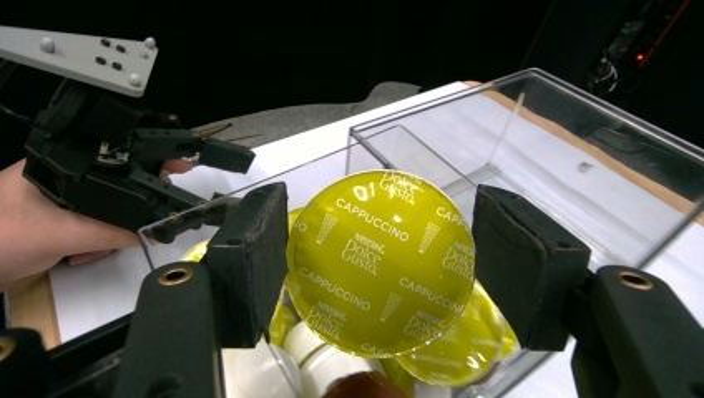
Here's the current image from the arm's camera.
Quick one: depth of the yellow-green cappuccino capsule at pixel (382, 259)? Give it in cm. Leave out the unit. 8.5
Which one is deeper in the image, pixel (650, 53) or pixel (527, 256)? pixel (650, 53)
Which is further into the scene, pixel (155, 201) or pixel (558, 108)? pixel (558, 108)
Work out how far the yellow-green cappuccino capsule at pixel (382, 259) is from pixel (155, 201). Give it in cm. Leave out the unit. 15.8
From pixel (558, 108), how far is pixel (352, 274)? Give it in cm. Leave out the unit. 27.8
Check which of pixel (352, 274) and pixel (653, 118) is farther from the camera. pixel (653, 118)
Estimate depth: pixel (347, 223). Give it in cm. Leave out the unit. 8.6
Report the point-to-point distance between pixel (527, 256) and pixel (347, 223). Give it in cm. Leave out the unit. 4.0
